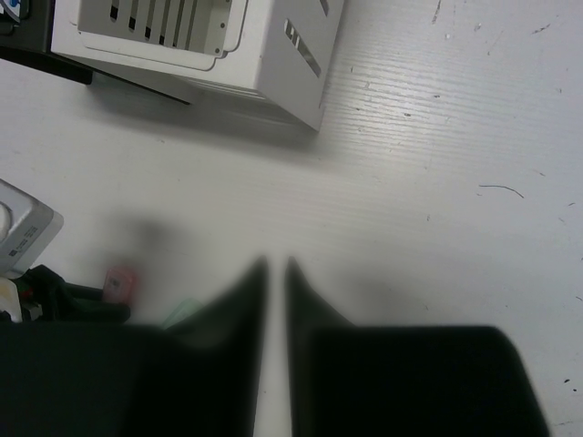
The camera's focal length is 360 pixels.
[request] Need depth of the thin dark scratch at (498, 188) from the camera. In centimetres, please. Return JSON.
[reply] {"answer_cm": 23.7}
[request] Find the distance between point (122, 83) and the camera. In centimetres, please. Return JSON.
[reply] {"answer_cm": 30.2}
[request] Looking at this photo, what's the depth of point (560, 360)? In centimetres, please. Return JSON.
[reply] {"answer_cm": 24.0}
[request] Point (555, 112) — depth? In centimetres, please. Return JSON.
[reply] {"answer_cm": 22.4}
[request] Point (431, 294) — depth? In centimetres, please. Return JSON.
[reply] {"answer_cm": 25.7}
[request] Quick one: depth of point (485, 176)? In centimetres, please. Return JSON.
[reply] {"answer_cm": 23.8}
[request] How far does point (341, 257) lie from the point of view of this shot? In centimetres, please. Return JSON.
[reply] {"answer_cm": 27.1}
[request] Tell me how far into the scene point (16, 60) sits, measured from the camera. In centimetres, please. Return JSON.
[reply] {"answer_cm": 25.1}
